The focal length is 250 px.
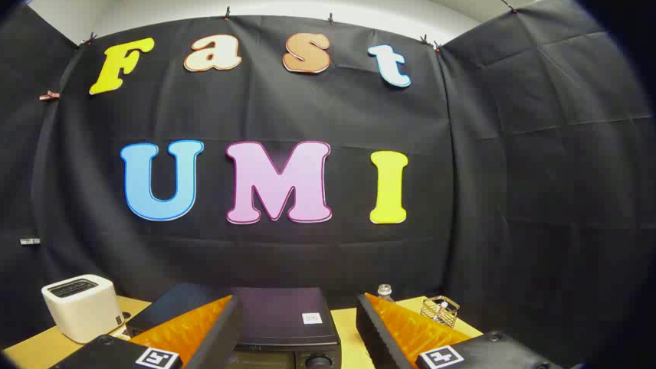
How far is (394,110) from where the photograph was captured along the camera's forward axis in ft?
3.41

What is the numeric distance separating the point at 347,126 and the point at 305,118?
168 mm

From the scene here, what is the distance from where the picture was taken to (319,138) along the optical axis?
0.92 m

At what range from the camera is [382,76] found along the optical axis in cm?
104.9

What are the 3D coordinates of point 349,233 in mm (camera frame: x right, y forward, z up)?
(81, 891, -200)

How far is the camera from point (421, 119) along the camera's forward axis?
107.7 centimetres

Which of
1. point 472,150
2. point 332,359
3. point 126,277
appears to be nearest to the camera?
point 332,359

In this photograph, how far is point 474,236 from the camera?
0.97m

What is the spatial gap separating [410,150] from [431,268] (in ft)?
1.95

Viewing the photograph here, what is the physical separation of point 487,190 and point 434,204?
0.27 m

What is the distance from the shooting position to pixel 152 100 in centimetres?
75.1

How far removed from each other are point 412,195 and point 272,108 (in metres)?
0.68

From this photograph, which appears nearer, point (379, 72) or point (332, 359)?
point (332, 359)

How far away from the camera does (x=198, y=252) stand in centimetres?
73.5

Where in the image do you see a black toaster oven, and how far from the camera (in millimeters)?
(278, 348), 255 millimeters

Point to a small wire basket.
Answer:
[440, 308]

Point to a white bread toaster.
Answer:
[81, 306]

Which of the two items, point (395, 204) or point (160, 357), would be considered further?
point (395, 204)

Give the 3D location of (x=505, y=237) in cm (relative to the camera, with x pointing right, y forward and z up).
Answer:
(77.4, 85.9, -24.4)

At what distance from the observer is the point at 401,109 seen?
1053mm
